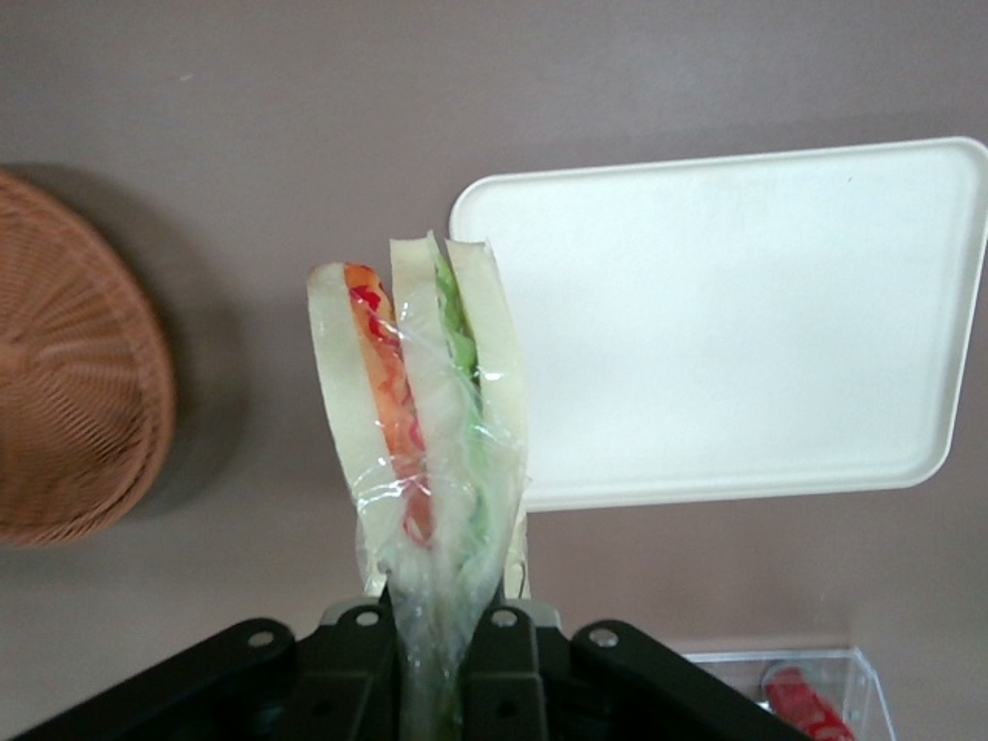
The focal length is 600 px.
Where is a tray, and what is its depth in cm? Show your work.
Location: (741, 317)
Edges: (716, 160), (744, 497)
Apparent span = sqrt((744 - 716)**2 + (497 - 160)**2) = 338 px
Actual span ~ 27.0 cm
Distance from the camera = focal length * actual span / apparent span = 600 * 27.0 / 338 = 47.9 cm
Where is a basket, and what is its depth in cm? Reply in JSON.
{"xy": [70, 372], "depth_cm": 46.6}
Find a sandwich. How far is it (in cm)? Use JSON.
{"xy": [420, 425], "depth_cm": 14.1}
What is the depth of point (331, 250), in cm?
44.6
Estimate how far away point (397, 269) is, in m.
0.159
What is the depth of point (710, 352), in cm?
46.0
